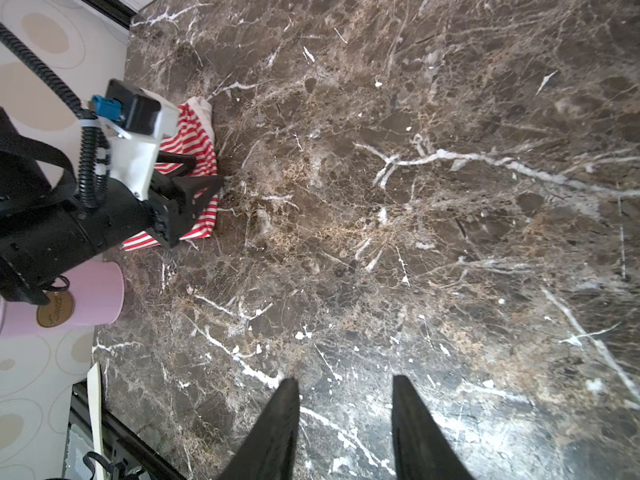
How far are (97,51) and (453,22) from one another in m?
0.705

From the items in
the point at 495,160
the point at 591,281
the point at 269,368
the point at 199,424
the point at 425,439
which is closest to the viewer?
the point at 425,439

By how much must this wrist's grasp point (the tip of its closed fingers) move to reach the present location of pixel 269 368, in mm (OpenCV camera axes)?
(-63, 86, 217)

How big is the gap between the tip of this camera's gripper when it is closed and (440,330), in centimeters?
14.9

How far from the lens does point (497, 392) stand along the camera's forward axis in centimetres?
18.6

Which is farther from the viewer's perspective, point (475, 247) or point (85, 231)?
point (85, 231)

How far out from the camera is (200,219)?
1.219 ft

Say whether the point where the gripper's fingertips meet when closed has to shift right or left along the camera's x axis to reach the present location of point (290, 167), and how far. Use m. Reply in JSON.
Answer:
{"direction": "left", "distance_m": 0.040}

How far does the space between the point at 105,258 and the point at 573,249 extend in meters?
0.704

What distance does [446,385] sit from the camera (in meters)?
0.205

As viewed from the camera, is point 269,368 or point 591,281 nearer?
point 591,281

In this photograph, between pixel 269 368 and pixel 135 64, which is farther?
pixel 135 64

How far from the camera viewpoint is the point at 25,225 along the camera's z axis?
23.3 cm

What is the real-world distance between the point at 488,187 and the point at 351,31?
210 millimetres

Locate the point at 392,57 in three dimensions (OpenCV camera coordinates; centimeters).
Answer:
(7.0, -16.4, 25.1)

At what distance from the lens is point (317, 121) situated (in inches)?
11.65

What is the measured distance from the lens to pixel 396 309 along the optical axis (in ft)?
0.762

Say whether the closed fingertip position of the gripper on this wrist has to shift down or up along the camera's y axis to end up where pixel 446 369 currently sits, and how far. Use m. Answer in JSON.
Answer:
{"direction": "down", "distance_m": 0.046}

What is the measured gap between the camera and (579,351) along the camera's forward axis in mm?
161

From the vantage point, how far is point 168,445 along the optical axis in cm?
40.9

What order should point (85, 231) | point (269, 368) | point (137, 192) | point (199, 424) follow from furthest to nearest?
point (199, 424), point (269, 368), point (137, 192), point (85, 231)

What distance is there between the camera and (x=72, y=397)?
0.598m

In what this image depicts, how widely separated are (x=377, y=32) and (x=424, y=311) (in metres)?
0.255

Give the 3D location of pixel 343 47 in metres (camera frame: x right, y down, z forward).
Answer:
(0.026, -0.192, 0.283)

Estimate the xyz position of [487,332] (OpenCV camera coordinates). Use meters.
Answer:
(0.127, 0.065, 0.192)

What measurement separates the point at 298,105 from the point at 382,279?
0.210 meters

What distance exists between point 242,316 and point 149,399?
24.4 cm
